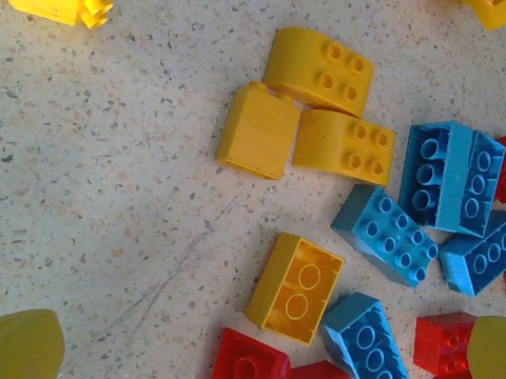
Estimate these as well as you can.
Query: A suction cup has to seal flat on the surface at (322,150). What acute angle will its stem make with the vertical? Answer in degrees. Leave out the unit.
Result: 41
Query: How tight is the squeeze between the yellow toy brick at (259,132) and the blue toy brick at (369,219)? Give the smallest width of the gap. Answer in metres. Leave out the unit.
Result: 0.049
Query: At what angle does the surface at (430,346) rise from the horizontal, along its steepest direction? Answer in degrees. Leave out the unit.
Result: 88
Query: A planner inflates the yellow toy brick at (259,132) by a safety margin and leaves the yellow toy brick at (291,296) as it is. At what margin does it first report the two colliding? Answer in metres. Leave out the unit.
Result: 0.030
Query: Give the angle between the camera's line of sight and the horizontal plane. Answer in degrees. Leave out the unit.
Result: 64
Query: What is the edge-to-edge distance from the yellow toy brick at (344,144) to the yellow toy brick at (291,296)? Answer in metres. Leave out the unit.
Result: 0.035
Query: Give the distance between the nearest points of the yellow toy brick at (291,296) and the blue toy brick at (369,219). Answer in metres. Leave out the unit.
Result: 0.014
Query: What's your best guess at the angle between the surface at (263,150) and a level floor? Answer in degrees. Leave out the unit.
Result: 1
